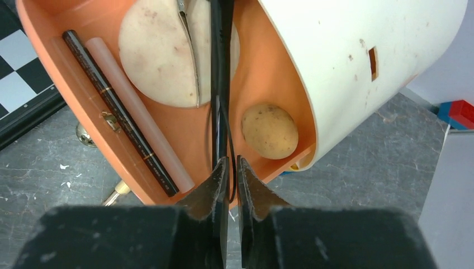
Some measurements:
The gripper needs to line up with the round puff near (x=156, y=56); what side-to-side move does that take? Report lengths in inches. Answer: 2.2 inches to the left.
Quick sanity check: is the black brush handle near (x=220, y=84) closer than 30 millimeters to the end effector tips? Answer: No.
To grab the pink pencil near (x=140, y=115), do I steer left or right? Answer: Left, that's it.
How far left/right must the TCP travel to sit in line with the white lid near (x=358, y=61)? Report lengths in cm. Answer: Something like 7.8 centimeters to the right.
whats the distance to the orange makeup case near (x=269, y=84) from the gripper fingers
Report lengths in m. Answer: Close to 0.079 meters.
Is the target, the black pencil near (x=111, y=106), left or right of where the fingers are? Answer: Pretty sure it's left.
